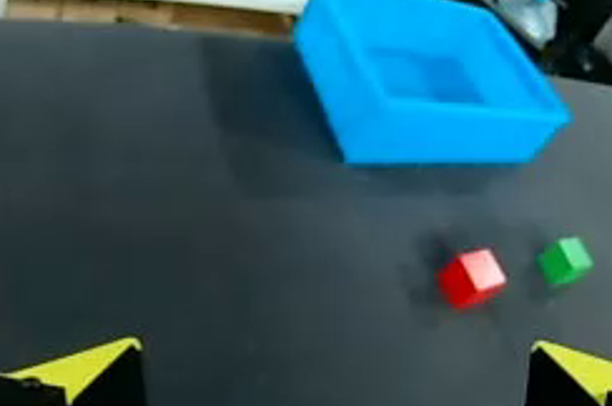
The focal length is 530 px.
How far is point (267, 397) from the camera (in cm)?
26.5
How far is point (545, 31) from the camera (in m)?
1.962
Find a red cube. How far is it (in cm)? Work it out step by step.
Pixel: (470, 274)
Opposite edges: (440, 292), (499, 263)
Span in the image = sqrt((499 - 440)^2 + (292 - 263)^2) = 66 px
Real span: about 4.6 cm
Depth = focal length * real span / span in the image = 530 * 4.6 / 66 = 36.9 cm
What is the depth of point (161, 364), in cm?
25.3
